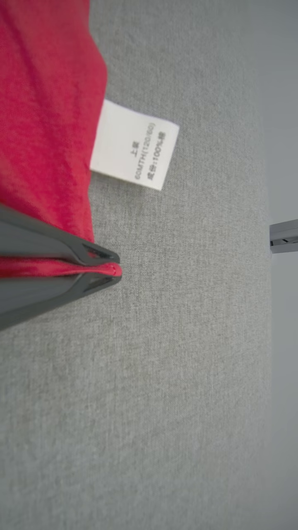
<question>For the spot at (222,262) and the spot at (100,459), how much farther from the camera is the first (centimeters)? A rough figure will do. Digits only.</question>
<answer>5</answer>
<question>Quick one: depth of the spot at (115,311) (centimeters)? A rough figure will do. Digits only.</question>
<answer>10</answer>
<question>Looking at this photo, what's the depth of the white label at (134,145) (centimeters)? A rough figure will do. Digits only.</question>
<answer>8</answer>
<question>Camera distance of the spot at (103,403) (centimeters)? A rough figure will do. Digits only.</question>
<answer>9</answer>
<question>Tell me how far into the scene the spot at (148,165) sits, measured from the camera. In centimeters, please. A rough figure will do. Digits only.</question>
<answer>8</answer>
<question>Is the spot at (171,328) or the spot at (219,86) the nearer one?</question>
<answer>spot at (171,328)</answer>
